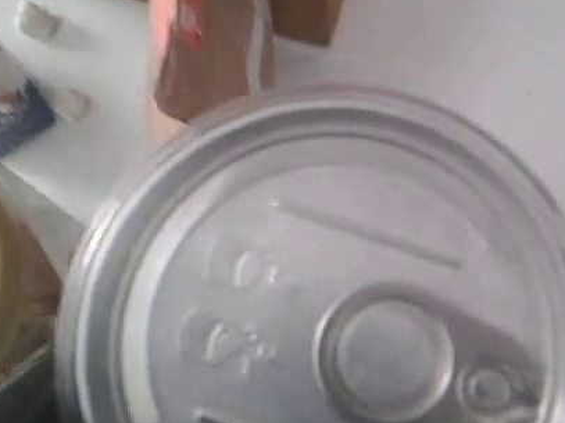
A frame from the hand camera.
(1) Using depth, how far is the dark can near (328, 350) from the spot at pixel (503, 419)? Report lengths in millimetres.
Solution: About 26 millimetres.
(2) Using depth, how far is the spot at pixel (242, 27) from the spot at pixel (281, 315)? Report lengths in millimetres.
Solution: About 223 millimetres.
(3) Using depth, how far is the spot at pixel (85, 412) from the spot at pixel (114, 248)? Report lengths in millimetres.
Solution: About 22 millimetres.
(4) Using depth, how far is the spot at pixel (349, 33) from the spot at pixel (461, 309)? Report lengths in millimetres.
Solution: About 374 millimetres.
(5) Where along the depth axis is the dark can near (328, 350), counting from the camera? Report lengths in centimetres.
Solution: About 9.4 centimetres.
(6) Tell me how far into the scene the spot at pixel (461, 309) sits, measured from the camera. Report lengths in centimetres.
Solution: About 9.3 centimetres.
